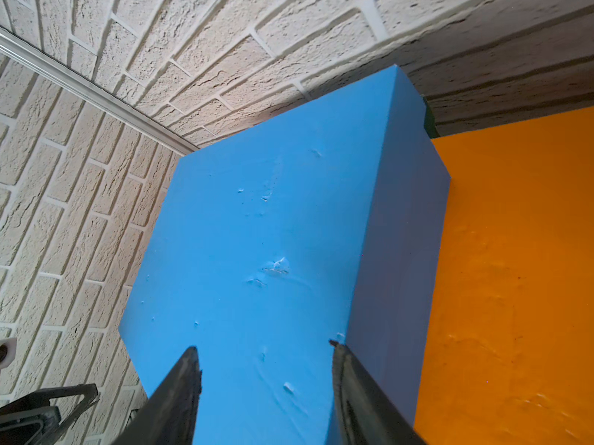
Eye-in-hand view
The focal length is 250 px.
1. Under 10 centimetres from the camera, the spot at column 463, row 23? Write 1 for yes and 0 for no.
0
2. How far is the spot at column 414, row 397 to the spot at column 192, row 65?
My estimate is 49.8 centimetres.
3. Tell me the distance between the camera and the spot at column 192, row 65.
It's roughly 40.4 centimetres from the lens.
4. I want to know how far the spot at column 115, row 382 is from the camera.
It's about 64.1 centimetres away.
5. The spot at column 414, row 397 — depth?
Somewhere near 19.2 centimetres.
